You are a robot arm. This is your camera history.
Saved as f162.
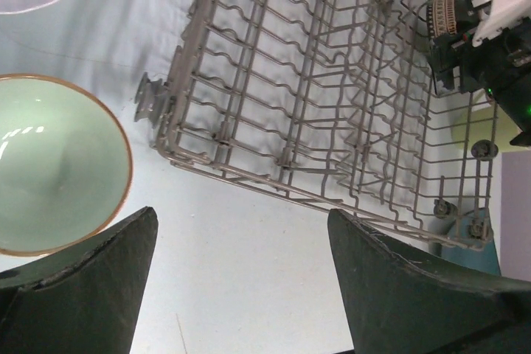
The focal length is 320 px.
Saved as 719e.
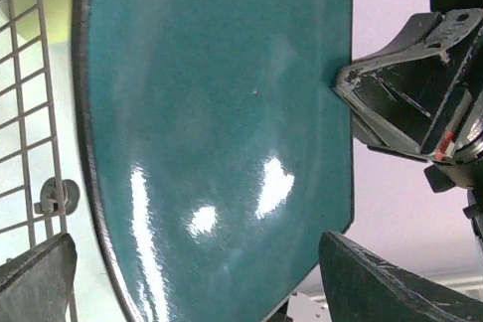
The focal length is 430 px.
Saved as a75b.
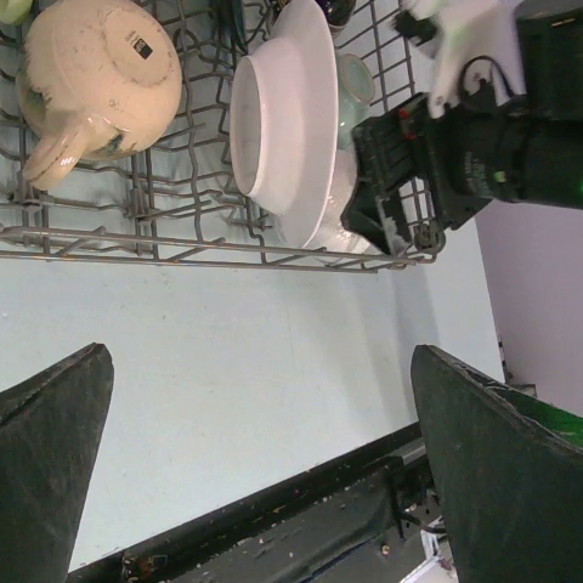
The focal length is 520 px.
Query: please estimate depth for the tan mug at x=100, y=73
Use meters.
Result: 0.303
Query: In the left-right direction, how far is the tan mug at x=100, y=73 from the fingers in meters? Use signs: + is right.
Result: -0.093
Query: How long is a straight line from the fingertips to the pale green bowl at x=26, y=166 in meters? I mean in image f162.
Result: 0.207
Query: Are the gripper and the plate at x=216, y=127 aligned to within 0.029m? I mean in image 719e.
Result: Yes
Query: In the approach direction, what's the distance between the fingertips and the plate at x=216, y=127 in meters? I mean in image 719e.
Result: 0.040
